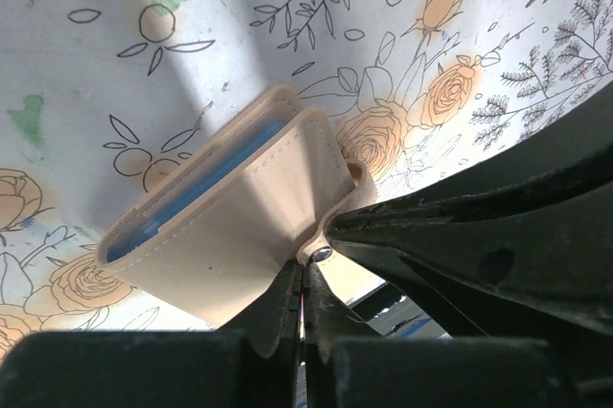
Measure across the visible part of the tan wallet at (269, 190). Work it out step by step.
Physical span ≈ 7.5 cm
Edges: (151, 293), (333, 135)
Span in pixels = √((333 − 151)² + (293 − 135)²) = 241 px
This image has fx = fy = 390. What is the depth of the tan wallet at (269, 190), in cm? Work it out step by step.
Distance = focal length × physical span ÷ span in pixels = 390 × 7.5 ÷ 241 = 12.1 cm
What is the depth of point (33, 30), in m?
0.077
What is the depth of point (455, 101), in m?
0.161
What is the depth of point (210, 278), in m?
0.128
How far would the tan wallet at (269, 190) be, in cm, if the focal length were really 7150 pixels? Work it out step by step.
Distance = focal length × physical span ÷ span in pixels = 7150 × 7.5 ÷ 241 = 222.5 cm
